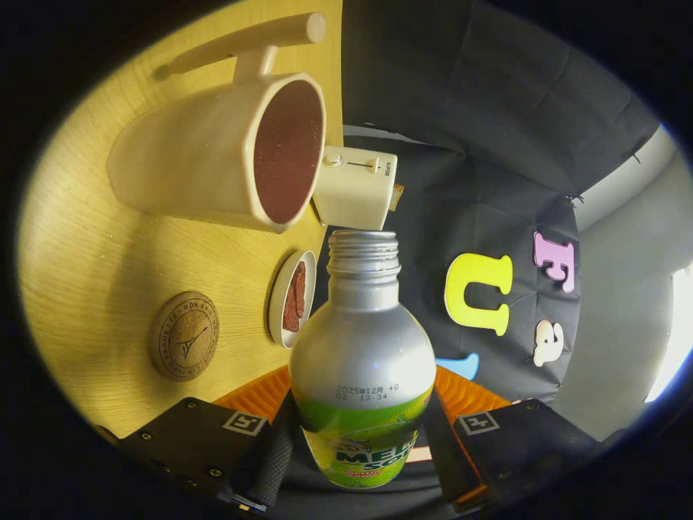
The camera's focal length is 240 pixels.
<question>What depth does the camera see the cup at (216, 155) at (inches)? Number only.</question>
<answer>2.1</answer>
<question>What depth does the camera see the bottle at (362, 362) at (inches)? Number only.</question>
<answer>3.0</answer>
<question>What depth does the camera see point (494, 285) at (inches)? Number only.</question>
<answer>28.4</answer>
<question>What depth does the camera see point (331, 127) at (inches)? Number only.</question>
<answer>19.3</answer>
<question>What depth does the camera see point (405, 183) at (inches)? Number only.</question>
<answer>32.5</answer>
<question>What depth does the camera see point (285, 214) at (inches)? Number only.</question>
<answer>3.9</answer>
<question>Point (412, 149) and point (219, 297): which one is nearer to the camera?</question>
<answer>point (219, 297)</answer>
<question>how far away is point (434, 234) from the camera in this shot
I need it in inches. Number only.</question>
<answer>30.2</answer>
